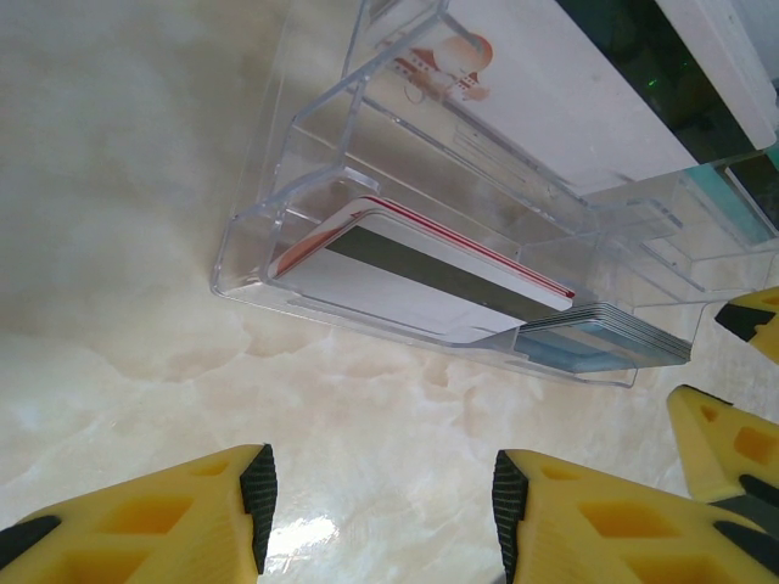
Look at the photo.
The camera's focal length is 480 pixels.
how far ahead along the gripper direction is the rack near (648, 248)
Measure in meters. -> 0.210
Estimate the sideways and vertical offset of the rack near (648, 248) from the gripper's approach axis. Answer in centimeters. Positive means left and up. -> (-16.3, -3.1)
